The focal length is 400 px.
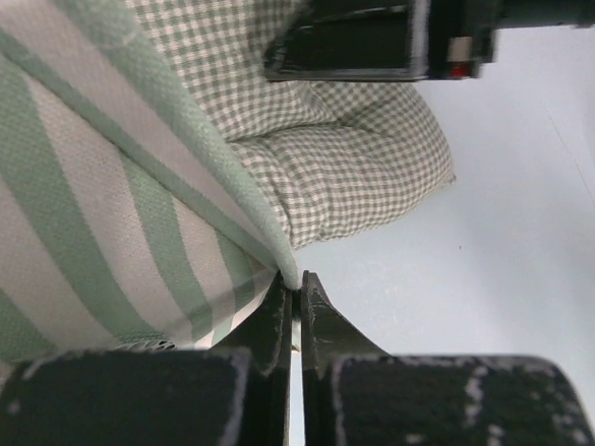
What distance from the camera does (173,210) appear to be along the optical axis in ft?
0.52

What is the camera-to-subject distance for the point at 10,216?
0.14 m

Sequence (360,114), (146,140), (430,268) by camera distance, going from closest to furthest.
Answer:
(146,140) → (360,114) → (430,268)

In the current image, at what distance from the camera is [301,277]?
0.419 feet

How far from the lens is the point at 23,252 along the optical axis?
5.75 inches

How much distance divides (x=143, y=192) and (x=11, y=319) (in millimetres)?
69

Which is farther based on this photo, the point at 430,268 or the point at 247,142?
the point at 430,268

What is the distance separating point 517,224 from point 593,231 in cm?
8.7

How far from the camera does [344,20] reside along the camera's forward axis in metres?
0.17

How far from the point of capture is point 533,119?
38.5cm

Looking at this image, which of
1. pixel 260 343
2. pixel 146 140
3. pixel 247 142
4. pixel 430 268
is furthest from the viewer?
pixel 430 268

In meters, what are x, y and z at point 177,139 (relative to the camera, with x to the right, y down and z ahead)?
(-0.038, -0.026, 0.125)

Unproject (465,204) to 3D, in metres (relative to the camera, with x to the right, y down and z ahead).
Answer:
(0.148, -0.017, 0.345)

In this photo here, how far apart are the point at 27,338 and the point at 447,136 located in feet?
1.11

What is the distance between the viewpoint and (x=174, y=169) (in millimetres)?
140

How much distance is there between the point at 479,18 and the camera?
0.16m

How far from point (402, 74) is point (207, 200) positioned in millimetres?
98

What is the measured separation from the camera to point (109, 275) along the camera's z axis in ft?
0.53

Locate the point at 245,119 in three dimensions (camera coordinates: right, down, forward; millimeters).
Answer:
(-31, -62, 237)

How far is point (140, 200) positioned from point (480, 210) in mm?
296

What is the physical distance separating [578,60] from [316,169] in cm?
35.8

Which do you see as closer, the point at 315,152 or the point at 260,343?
the point at 260,343

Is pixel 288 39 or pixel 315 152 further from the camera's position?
pixel 315 152
